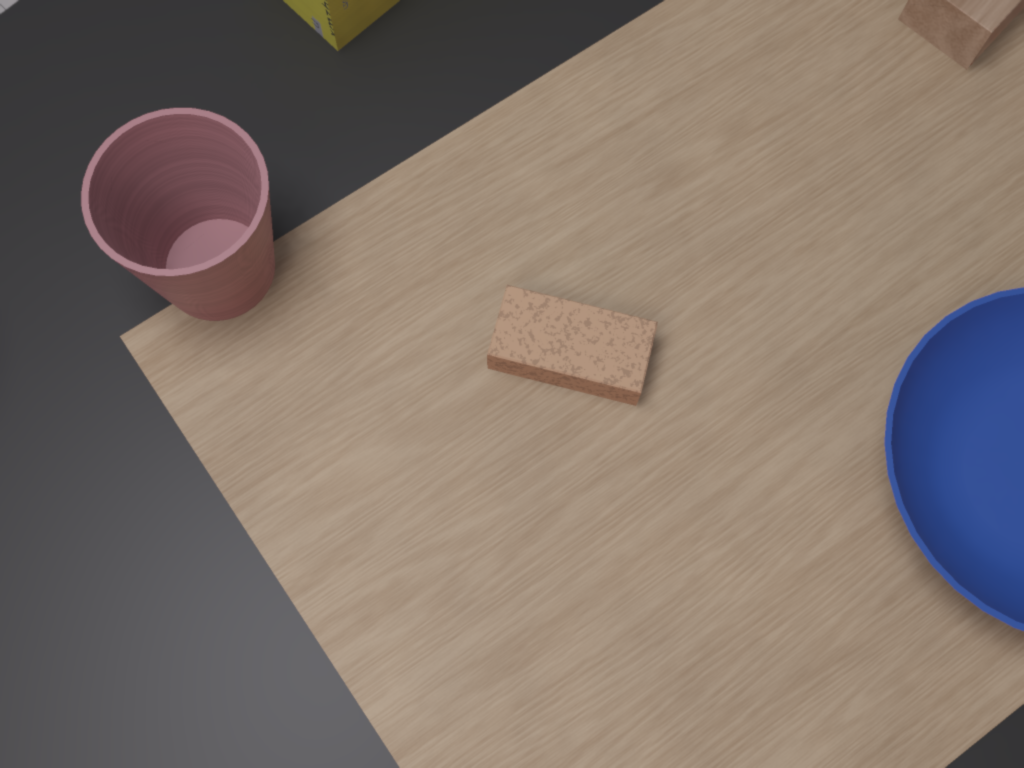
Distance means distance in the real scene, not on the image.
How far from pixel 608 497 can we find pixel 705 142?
0.642 ft

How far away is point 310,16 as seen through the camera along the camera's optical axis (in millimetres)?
632

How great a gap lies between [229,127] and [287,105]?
0.355 feet

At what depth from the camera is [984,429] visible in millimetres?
574

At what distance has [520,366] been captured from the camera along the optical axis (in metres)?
0.567

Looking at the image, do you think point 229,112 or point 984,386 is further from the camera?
point 229,112

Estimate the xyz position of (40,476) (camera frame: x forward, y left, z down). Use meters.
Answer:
(0.567, 0.222, 0.044)

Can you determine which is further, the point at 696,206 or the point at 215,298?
the point at 696,206

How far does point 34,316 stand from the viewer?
59.1 cm

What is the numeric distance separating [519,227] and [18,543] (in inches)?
11.14

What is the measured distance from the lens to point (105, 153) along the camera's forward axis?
0.523 meters

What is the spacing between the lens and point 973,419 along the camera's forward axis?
1.888 ft

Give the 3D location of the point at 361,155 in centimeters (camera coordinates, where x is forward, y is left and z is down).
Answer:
(62.0, 7.8, -11.8)

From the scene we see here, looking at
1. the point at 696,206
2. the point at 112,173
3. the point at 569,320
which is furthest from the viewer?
the point at 696,206

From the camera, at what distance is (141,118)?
1.728 feet

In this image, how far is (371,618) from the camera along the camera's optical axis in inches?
21.54

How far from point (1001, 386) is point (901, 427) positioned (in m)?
0.067
